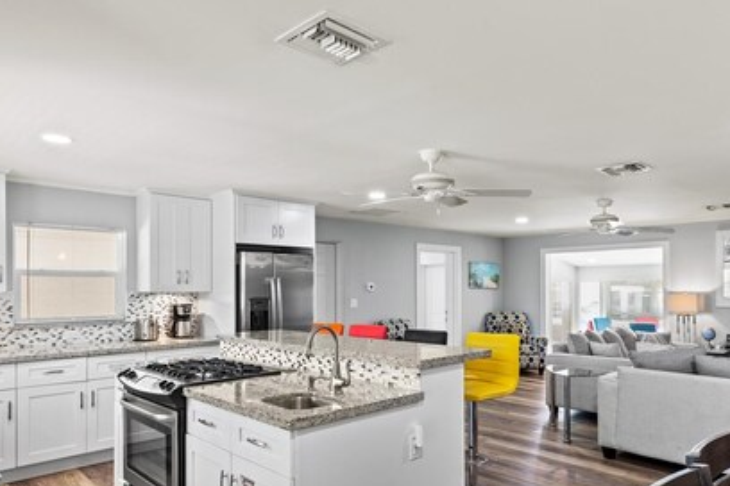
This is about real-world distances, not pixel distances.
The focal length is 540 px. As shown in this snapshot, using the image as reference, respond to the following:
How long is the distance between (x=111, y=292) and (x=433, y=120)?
3.54 metres

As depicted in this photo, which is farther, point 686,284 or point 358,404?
point 686,284

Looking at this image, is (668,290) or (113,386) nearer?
(113,386)

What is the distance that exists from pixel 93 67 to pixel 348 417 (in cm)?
181

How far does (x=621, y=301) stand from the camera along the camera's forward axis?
30.7 ft

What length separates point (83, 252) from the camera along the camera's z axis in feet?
16.0

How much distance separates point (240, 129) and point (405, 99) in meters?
1.04

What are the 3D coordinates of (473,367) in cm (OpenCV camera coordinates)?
(69, 80, 338)

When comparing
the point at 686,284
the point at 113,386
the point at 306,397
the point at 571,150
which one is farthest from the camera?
the point at 686,284

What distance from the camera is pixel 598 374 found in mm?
5160

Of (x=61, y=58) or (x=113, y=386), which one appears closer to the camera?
(x=61, y=58)

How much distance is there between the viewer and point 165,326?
5.25 m

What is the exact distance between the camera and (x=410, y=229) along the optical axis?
795 cm

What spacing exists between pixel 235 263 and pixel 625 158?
334 centimetres

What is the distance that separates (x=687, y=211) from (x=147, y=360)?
608 centimetres

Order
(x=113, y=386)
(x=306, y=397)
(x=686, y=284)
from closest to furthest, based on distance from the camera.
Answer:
(x=306, y=397)
(x=113, y=386)
(x=686, y=284)

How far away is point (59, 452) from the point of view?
4040mm

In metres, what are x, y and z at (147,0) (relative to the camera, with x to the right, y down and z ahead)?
(-0.70, -0.77, 1.84)

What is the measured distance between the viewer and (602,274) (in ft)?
31.7

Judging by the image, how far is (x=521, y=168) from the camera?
4.18 m

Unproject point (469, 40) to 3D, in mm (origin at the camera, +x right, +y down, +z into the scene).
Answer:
(392, -748, 2095)

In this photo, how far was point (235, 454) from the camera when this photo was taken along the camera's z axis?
2318 mm

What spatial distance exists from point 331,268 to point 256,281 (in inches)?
80.2
